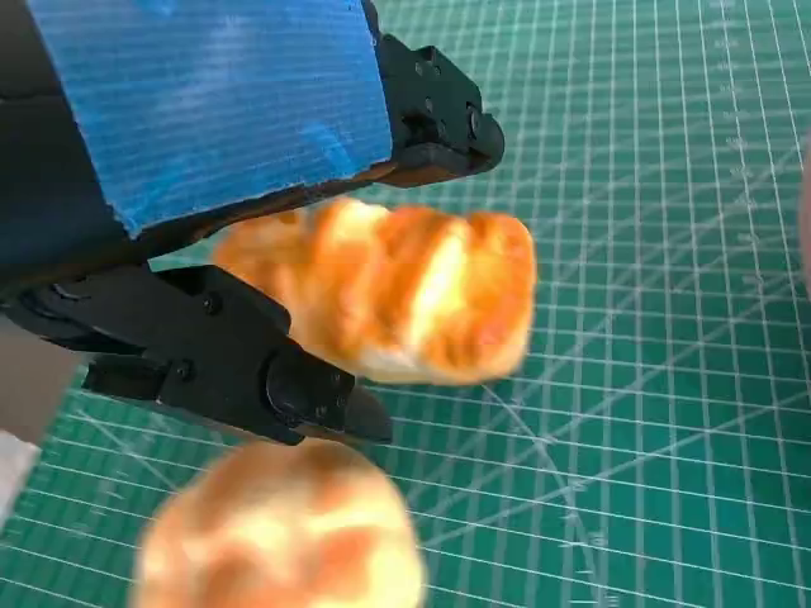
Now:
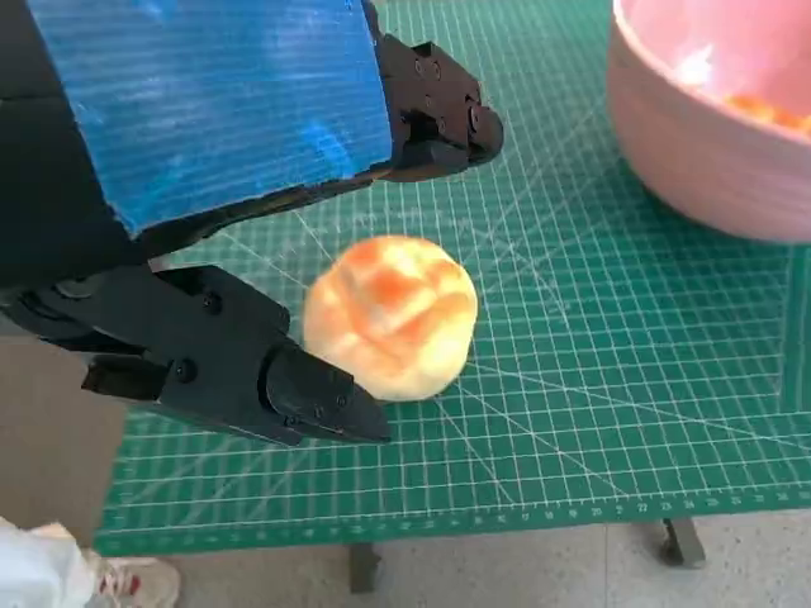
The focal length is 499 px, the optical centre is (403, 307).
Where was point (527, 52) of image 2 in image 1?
[704, 38]
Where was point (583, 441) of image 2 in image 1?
out of view
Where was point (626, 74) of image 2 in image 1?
out of view
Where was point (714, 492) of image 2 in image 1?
out of view
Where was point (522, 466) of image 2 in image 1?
out of view
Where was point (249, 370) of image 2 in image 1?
on the gripper
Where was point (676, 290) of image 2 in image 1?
out of view
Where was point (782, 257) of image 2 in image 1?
out of view
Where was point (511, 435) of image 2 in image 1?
out of view
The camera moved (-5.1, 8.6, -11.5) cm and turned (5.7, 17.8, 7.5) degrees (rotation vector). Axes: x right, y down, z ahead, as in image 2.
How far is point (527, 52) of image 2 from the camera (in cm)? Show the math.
Same point in image 1: (704, 38)
Lens distortion: small
With the camera's turn undone = (704, 38) rotated by (-5.7, -17.8, -7.5) degrees = (485, 102)
Shift in y = 102 - 52 = 50 px
Pixels from centre = 102 - 307 = -205 px
Depth = (focal length · move down - pixels from centre · move ahead) / shift = (499 · 8.6 - (-205) · (-11.5)) / 50 = (4291.4 - 2357.5) / 50 = 1933.9 / 50 = 38.7 cm
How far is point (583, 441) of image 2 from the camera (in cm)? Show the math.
Same point in image 1: out of view, so can't triangulate
Depth ≈ 21.7 cm
